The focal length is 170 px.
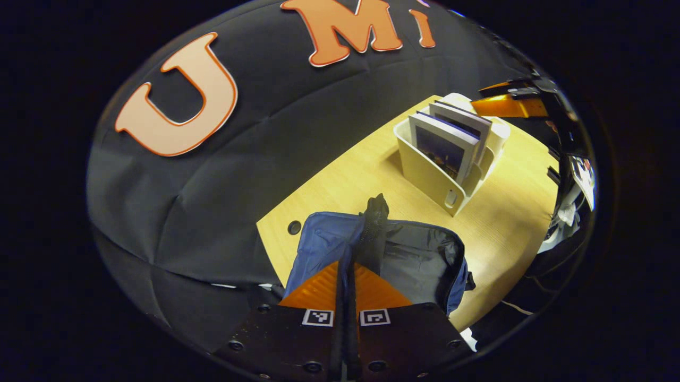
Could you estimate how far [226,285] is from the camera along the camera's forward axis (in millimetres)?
463

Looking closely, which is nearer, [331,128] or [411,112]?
[331,128]

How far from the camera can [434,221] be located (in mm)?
395

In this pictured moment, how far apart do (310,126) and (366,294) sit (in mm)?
474

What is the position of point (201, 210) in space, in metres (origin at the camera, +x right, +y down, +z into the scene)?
(-0.429, 0.061, 0.391)

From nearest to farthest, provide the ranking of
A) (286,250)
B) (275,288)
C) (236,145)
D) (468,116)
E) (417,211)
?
(468,116) < (236,145) < (417,211) < (286,250) < (275,288)

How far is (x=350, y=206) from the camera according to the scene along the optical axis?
518 millimetres

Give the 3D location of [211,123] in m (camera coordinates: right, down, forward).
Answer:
(-0.286, -0.177, 0.266)

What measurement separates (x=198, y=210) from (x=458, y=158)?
69.4 cm

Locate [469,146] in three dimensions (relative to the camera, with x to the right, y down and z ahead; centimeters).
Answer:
(22.8, -9.2, 22.0)

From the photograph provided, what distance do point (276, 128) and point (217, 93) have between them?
7.81 inches

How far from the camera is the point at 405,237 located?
34.9 cm

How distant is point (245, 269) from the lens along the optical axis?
559 mm

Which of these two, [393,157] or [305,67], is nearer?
[305,67]

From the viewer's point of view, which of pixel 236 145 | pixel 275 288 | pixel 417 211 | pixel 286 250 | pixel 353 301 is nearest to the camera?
pixel 353 301

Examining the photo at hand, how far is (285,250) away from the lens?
1.689ft

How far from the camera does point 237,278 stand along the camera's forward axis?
52.2cm

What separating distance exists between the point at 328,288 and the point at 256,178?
47.4 centimetres

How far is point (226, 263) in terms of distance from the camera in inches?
19.43

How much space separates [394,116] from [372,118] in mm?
149

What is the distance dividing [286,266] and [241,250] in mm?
228

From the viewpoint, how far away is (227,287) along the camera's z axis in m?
0.452

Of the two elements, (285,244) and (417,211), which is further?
(285,244)
